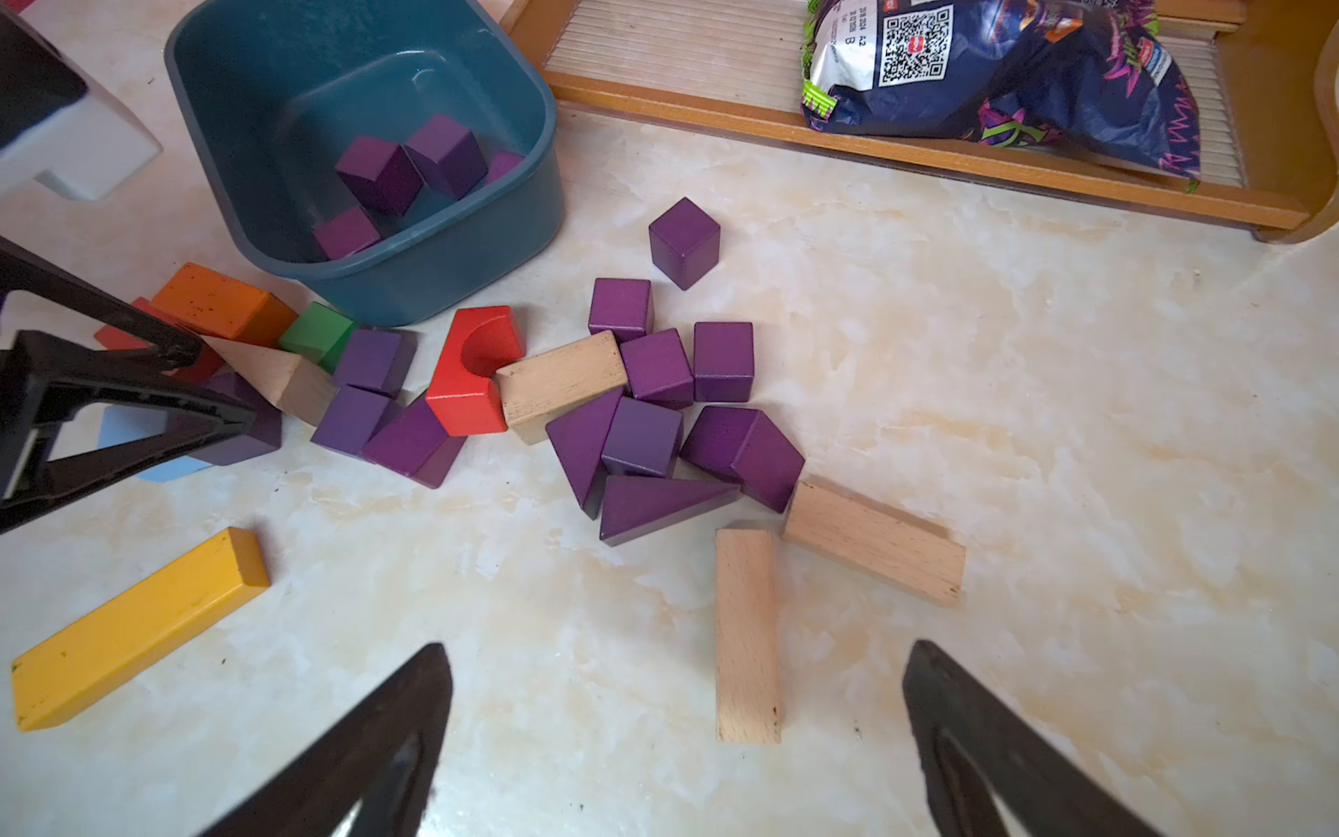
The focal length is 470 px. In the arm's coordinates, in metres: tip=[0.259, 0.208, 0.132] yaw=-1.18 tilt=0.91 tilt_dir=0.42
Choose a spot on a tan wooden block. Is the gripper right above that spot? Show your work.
Tan wooden block: pixel (839, 524)
Where the gripper would land: (685, 658)
Error right in the image ≈ 0.068 m
Error up in the image ≈ 0.051 m
Image right, in the arm's axes = (cos(yaw), sin(yaw)) = (cos(-1.18), sin(-1.18)) = (0.381, -0.925)
Image up, in the arm's axes = (-sin(yaw), cos(yaw)) = (0.925, 0.381)
Move = error right × image right + error up × image up = 0.068 × (0.381, -0.925) + 0.051 × (0.925, 0.381) = (0.073, -0.043) m
Target = tip + move = (0.259, 0.208) + (0.073, -0.043) = (0.332, 0.165) m
Distance to move = √(0.073² + (-0.043)²) = 0.085 m
Lined up (within 0.02 m)? 0.085 ≥ 0.02, so no
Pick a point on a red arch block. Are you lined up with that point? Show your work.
Red arch block: pixel (485, 344)
Where the gripper would land: (685, 658)
Error right in the image ≈ -0.102 m
Error up in the image ≈ 0.135 m
Image right, in the arm's axes = (cos(yaw), sin(yaw)) = (cos(-1.18), sin(-1.18)) = (0.381, -0.925)
Image up, in the arm's axes = (-sin(yaw), cos(yaw)) = (0.925, 0.381)
Move = error right × image right + error up × image up = -0.102 × (0.381, -0.925) + 0.135 × (0.925, 0.381) = (0.086, 0.146) m
Target = tip + move = (0.259, 0.208) + (0.086, 0.146) = (0.345, 0.354) m
Distance to move = √(0.086² + 0.146²) = 0.169 m
Lined up (within 0.02 m)? 0.169 ≥ 0.02, so no
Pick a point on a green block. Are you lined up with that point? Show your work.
Green block: pixel (323, 329)
Where the gripper would land: (685, 658)
Error right in the image ≈ -0.197 m
Error up in the image ≈ 0.148 m
Image right, in the arm's axes = (cos(yaw), sin(yaw)) = (cos(-1.18), sin(-1.18)) = (0.381, -0.925)
Image up, in the arm's axes = (-sin(yaw), cos(yaw)) = (0.925, 0.381)
Move = error right × image right + error up × image up = -0.197 × (0.381, -0.925) + 0.148 × (0.925, 0.381) = (0.062, 0.239) m
Target = tip + move = (0.259, 0.208) + (0.062, 0.239) = (0.321, 0.447) m
Distance to move = √(0.062² + 0.239²) = 0.247 m
Lined up (within 0.02 m)? 0.247 ≥ 0.02, so no
